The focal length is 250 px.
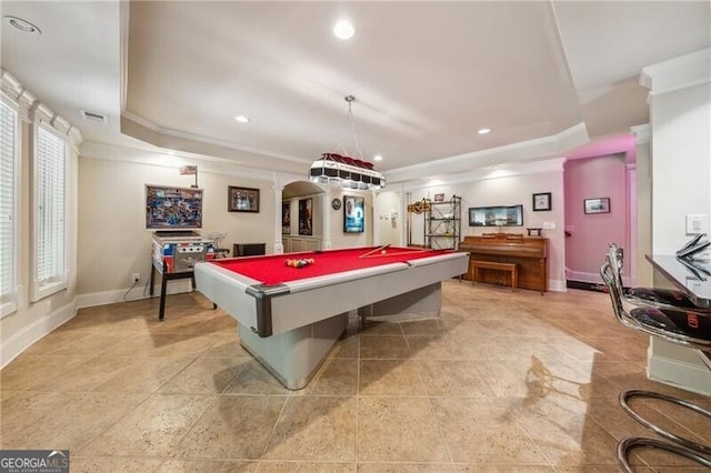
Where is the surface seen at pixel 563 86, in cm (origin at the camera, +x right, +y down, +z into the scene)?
(215, -156, 260)

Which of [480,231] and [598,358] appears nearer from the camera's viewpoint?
[598,358]

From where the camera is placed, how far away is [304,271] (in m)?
1.96

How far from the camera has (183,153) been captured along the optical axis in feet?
13.6

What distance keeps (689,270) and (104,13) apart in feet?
11.8

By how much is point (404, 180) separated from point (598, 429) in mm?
5578

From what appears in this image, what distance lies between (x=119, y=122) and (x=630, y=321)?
480cm

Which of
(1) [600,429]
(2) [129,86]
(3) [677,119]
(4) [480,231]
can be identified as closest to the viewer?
(1) [600,429]

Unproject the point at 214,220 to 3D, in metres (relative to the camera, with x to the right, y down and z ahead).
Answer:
(-2.67, -0.31, 4.77)

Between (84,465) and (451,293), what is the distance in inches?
172

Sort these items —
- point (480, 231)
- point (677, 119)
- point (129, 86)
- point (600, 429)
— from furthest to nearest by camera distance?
point (480, 231) → point (129, 86) → point (677, 119) → point (600, 429)

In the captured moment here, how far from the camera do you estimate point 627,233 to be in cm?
473

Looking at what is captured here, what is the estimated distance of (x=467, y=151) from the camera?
5.00 metres

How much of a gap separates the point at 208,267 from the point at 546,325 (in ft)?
12.0

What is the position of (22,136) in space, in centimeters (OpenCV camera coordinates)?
(-309, -93, 234)

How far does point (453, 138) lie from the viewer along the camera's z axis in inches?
167

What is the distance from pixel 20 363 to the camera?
81.8 inches

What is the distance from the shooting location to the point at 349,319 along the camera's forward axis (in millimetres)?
3170

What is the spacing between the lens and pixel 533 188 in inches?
193

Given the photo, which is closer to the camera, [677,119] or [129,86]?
[677,119]

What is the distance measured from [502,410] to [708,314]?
45.1 inches

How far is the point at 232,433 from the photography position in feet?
4.64

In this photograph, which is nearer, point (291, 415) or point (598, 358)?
point (291, 415)
